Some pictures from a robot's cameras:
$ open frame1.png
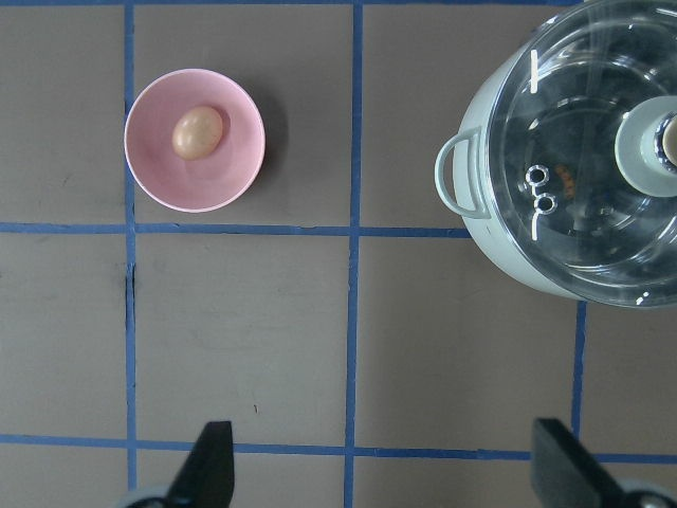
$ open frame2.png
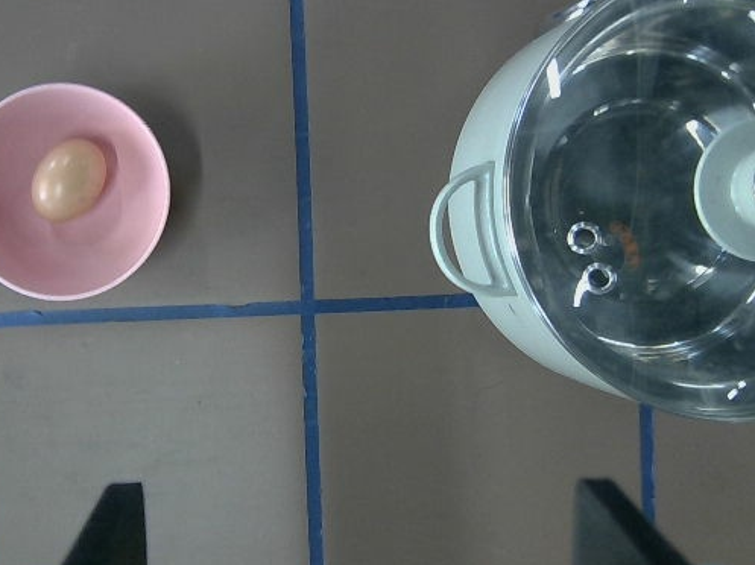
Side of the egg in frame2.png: left.
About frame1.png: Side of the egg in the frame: left.
